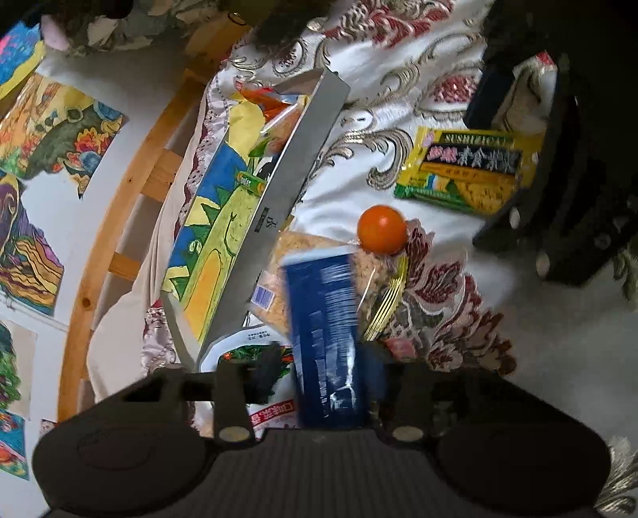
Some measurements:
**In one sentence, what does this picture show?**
It shows a gripper's view of a blue packet, a grey box, a round orange item and other packages on a patterned cloth, with colourful pictures off to the left.

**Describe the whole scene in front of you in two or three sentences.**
A patterned white cloth with dark red and silvery decoration is covered with assorted items, including a grey box, several food-like packages, a small round orange item and a blue packet near the gripper. Colourful pictures lie on a white surface to the left, beside a curved wooden frame. Dark gripper parts fill the bottom of the view, and another dark mechanical object is at the right.

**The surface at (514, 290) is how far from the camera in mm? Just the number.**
121

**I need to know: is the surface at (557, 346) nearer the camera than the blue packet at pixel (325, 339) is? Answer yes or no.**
yes

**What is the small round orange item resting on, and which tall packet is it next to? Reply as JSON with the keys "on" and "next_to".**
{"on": "patterned cloth", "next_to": "blue packet"}

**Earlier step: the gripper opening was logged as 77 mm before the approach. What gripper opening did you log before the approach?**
77 mm

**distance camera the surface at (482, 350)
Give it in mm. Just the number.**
125

